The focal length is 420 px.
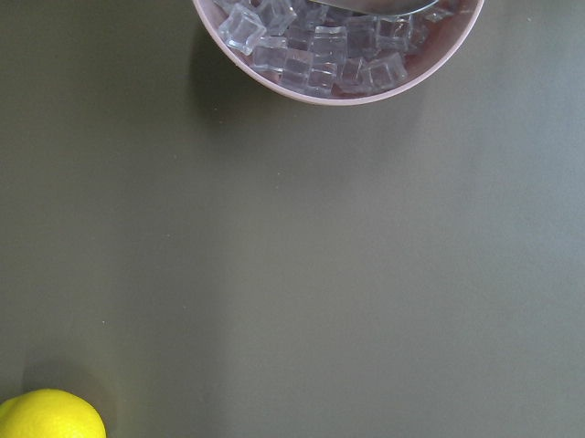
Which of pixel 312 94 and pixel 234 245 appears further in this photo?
pixel 234 245

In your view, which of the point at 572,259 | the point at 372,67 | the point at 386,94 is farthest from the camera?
the point at 572,259

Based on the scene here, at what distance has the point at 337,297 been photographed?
0.39m

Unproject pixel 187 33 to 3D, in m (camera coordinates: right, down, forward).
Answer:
(-0.092, -0.160, 0.365)

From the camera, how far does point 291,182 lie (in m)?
0.38

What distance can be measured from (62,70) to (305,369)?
0.34 m

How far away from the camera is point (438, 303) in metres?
0.39

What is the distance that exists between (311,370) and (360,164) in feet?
0.64

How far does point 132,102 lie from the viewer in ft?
1.20

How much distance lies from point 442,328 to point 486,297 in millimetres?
50

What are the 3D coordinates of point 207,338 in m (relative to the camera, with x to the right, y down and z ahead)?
(-0.078, 0.110, 0.382)

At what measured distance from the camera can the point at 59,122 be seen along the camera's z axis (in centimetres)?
36.4

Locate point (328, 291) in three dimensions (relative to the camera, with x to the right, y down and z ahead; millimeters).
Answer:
(32, 67, 385)

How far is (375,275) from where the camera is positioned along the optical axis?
38.6cm

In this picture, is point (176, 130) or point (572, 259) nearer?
point (176, 130)

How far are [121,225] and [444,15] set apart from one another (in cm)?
31.3

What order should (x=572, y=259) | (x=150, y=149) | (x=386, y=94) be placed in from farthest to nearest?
(x=572, y=259), (x=150, y=149), (x=386, y=94)

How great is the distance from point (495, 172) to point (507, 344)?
161 mm

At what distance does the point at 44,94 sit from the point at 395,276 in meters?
0.35

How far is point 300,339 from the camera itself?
386mm

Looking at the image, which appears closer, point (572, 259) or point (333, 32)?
point (333, 32)

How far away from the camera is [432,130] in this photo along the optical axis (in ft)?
1.25

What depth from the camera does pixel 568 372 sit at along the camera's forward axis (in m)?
0.40
